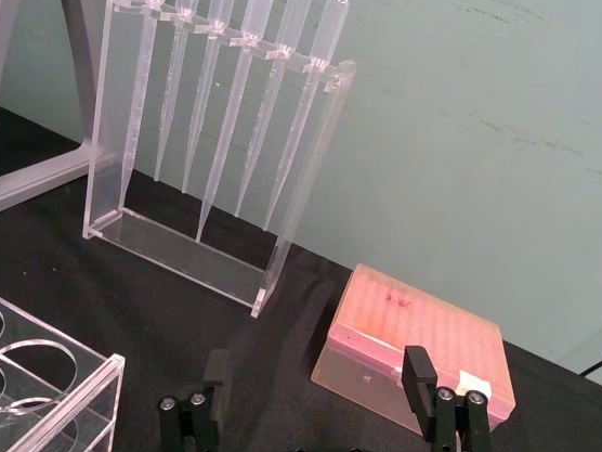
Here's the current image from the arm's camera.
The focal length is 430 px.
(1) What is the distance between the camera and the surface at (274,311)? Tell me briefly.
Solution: Depth: 12.6 inches.
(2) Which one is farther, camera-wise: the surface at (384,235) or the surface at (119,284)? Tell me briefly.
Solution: The surface at (384,235).
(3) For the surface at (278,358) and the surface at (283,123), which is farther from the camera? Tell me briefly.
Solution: Probably the surface at (283,123).
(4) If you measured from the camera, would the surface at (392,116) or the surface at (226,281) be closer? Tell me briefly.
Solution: Pretty sure it's the surface at (226,281).
